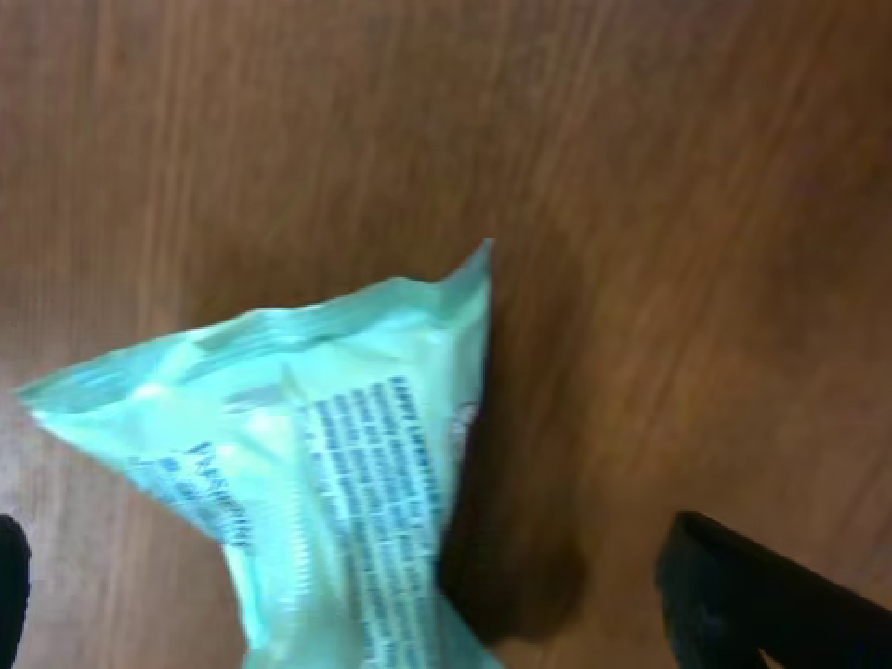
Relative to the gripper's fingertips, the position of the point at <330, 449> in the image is higher.
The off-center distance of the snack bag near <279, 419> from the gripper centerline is 1.2 centimetres to the left.
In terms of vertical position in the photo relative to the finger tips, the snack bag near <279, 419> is further up.
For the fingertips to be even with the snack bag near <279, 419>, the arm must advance 0.8 centimetres.
